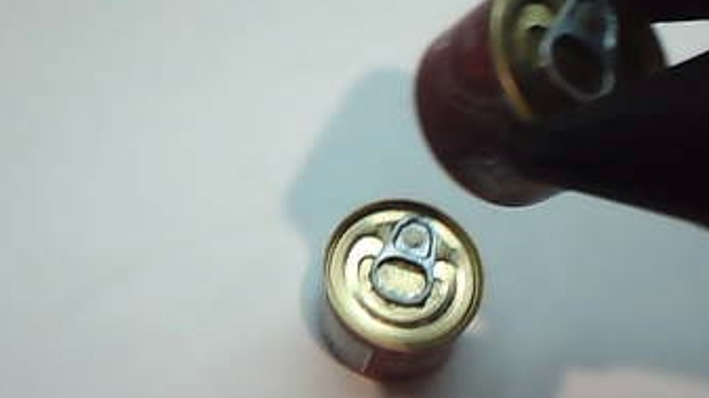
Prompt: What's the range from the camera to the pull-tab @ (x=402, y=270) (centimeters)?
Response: 31.3 cm

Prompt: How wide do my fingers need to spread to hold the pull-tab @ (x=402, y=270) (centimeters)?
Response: 1.9 cm

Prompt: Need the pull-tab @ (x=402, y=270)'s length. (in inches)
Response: 1.2 in

